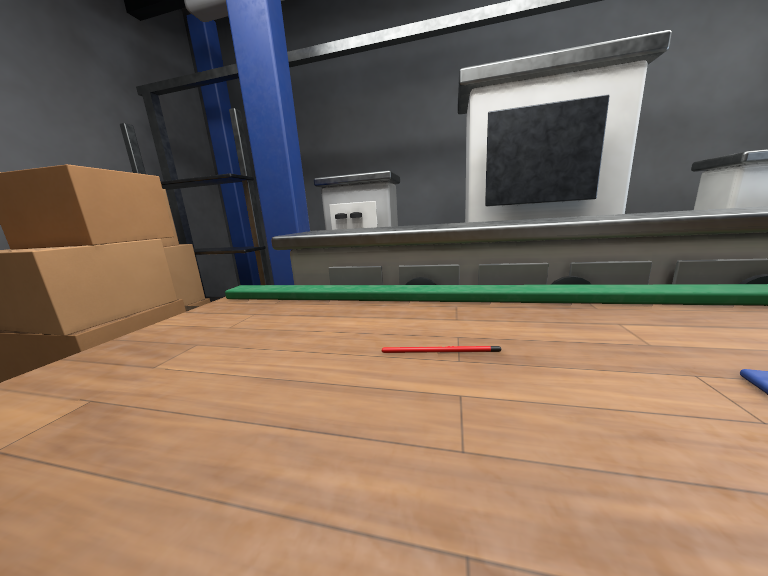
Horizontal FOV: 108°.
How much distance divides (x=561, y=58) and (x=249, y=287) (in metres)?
2.15

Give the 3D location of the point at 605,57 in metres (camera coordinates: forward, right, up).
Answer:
(1.562, 1.247, 1.298)

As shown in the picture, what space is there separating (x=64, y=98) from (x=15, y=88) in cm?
30.9

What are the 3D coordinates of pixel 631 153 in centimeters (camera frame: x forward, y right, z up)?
(168.8, 150.5, 81.8)

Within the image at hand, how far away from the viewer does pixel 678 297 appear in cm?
88.4

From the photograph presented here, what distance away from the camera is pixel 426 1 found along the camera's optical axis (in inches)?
116.87

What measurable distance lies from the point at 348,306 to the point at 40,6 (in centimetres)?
391.0

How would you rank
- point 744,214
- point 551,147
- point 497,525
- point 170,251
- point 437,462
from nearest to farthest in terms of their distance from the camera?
1. point 497,525
2. point 437,462
3. point 744,214
4. point 551,147
5. point 170,251

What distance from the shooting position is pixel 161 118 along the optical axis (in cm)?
273.9

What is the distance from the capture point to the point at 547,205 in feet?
6.11

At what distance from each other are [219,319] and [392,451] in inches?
35.42

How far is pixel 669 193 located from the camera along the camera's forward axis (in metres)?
2.92

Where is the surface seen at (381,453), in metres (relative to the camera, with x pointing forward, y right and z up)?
(0.412, -0.004, -0.246)

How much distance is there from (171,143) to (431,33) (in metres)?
3.31

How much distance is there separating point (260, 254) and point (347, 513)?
8.328 ft

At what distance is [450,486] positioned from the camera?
35.6 centimetres

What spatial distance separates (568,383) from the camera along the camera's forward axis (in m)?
0.54

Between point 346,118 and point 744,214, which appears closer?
point 744,214

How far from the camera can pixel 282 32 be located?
1915 mm

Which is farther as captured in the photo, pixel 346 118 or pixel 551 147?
pixel 346 118

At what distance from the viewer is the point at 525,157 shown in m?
1.71

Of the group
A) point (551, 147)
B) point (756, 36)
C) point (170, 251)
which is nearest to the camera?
point (551, 147)

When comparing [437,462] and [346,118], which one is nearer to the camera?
[437,462]
